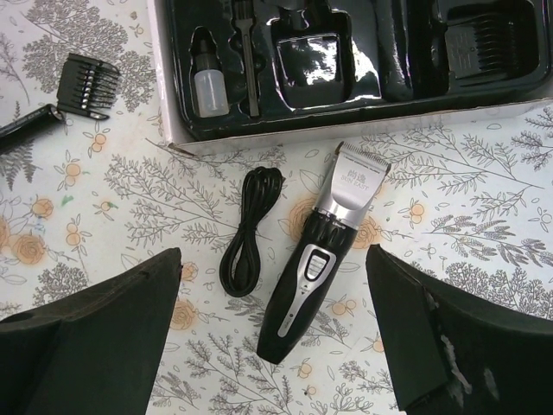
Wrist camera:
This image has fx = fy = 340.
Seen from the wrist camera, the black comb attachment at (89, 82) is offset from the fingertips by 0.16 m left.
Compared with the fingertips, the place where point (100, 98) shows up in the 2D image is higher.
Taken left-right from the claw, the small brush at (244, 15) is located 0.02 m left.
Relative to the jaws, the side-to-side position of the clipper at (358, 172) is 0.06 m right.
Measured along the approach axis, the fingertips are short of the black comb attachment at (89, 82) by 0.18 m.
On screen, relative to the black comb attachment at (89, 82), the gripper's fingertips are lower.
